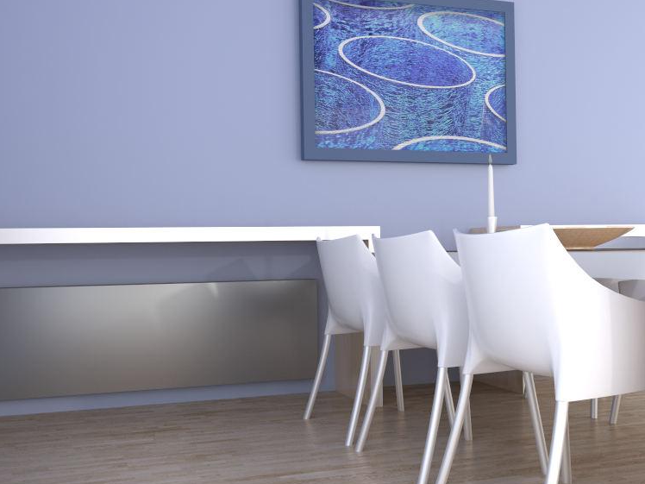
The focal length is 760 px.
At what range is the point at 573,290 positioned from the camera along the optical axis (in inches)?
73.9

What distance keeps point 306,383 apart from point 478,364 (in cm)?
181

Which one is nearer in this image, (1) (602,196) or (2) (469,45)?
(2) (469,45)

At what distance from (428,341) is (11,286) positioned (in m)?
2.00

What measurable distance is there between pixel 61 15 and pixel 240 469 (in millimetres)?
2273

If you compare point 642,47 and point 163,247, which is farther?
point 642,47

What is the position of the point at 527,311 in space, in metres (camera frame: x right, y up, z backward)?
(0.51, -0.17, -1.93)

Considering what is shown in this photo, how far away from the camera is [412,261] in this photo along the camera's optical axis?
2459mm

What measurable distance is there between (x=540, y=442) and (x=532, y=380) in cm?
20

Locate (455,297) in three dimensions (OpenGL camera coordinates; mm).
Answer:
(416, -173, -2415)

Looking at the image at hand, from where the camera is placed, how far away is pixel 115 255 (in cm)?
361

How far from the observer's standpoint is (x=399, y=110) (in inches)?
160

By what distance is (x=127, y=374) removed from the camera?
11.6ft

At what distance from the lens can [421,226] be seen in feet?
13.7

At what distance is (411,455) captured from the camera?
2734mm

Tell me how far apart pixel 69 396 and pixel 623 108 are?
3.53 m

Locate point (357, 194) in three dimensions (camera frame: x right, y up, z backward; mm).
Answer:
(183, 250, -4050)

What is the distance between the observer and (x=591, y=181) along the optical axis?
4.58 meters

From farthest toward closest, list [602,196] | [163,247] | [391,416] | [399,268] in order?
[602,196] > [163,247] > [391,416] > [399,268]

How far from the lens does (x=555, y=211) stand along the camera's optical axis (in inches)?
177

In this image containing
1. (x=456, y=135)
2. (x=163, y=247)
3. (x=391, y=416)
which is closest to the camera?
(x=391, y=416)

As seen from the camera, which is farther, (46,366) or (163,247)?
(163,247)

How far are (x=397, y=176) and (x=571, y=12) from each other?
4.91 feet
